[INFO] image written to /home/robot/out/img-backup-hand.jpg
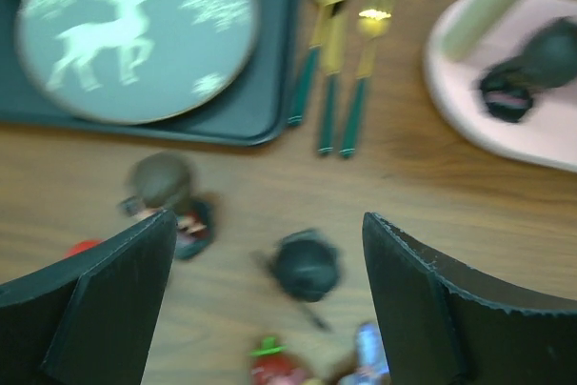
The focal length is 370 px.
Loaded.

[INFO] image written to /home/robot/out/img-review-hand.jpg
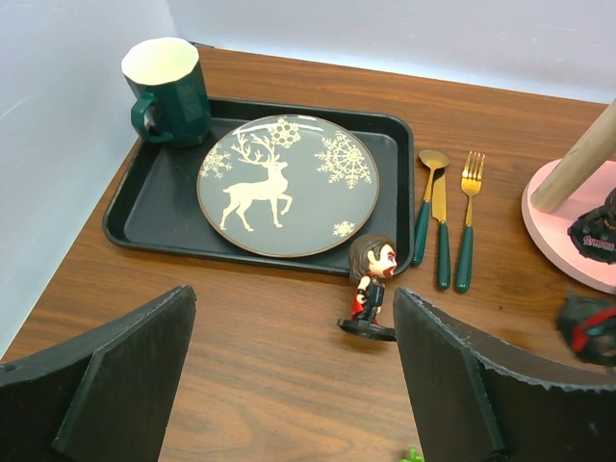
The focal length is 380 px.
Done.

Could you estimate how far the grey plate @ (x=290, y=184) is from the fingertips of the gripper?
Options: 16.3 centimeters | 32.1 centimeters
32.1 centimeters

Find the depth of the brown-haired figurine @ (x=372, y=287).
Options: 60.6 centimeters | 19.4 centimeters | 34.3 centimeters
34.3 centimeters

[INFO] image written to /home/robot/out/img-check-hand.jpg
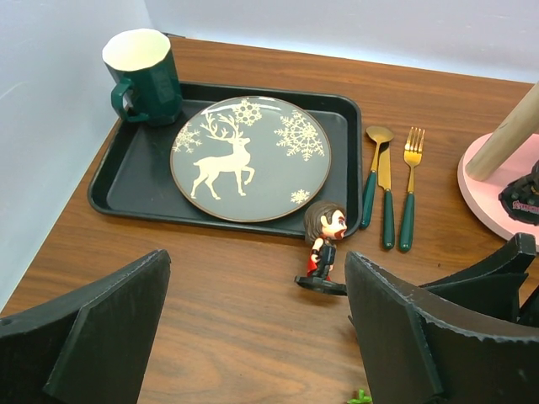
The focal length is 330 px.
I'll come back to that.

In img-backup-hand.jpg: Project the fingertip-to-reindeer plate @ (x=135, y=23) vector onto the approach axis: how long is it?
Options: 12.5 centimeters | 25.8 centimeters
25.8 centimeters

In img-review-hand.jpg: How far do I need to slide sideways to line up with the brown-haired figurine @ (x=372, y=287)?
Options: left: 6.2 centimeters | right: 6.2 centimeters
right: 6.2 centimeters

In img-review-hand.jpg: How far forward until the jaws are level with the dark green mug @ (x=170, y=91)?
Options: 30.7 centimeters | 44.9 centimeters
30.7 centimeters

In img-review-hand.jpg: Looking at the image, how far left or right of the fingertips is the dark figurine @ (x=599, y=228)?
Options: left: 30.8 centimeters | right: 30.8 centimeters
right: 30.8 centimeters

